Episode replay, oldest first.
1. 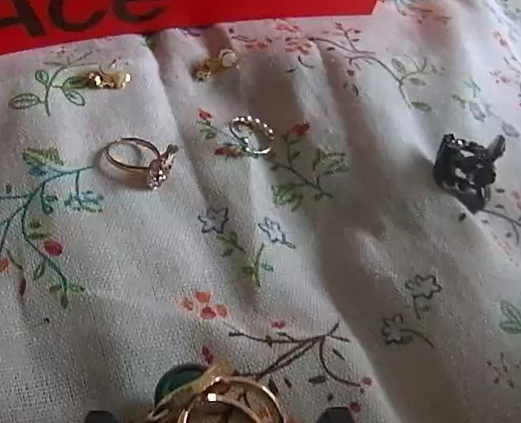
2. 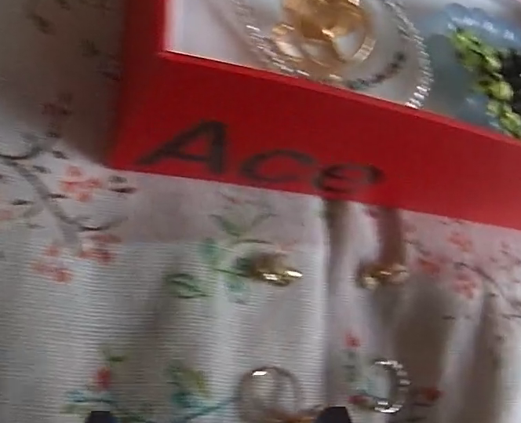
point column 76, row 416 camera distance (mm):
129
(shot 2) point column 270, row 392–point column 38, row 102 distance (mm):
105
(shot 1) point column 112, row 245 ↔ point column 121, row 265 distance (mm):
7
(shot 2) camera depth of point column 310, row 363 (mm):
166
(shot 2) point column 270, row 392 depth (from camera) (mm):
155
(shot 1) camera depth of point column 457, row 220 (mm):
170
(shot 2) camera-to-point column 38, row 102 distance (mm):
153
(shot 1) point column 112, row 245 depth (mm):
145
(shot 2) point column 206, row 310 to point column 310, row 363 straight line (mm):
36
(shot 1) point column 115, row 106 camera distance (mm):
180
